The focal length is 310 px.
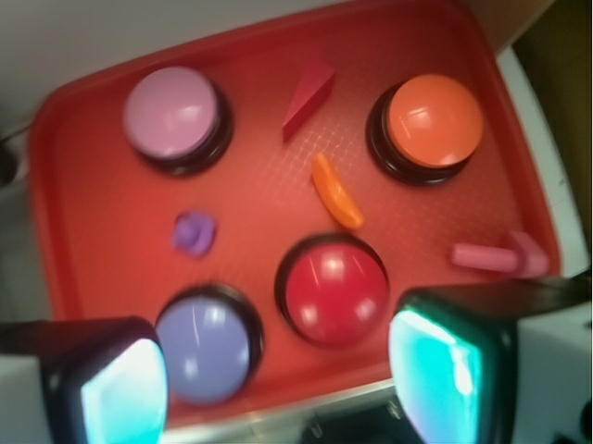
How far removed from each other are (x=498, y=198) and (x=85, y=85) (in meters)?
0.363

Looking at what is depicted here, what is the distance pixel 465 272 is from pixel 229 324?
189 mm

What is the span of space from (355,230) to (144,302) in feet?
0.599

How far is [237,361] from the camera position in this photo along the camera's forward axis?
0.695 ft

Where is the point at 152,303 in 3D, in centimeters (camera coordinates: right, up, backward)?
(-10.6, -6.4, -24.8)

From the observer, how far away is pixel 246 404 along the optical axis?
22.7 centimetres

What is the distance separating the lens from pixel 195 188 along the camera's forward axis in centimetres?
25.3

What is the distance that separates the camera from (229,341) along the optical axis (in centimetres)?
21.2

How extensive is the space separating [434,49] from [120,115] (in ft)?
0.919

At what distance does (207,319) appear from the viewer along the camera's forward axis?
0.696ft

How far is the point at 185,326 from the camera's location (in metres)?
0.211

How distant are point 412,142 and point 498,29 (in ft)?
0.440

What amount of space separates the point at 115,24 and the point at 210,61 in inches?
3.08

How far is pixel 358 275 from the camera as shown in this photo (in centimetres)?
21.2

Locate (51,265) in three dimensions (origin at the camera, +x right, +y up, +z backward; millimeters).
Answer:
(-194, -32, -245)

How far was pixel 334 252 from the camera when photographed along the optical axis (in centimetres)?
21.4

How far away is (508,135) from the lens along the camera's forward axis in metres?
0.238

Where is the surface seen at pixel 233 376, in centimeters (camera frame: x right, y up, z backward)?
(-3.4, -10.5, -21.1)
